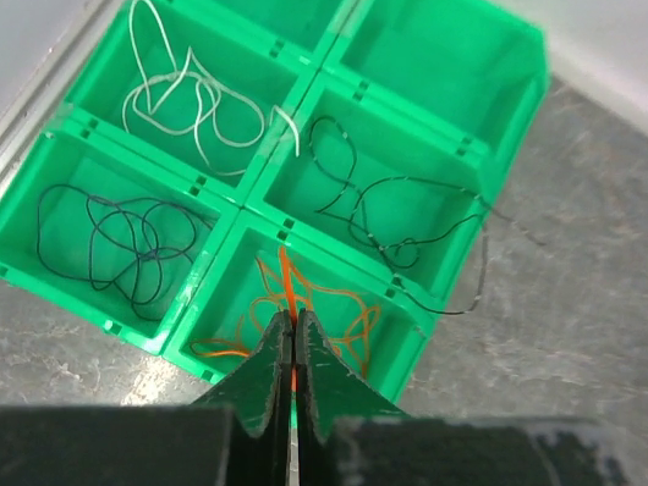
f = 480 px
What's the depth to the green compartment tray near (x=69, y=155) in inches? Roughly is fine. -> 16
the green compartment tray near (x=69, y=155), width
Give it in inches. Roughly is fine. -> 5
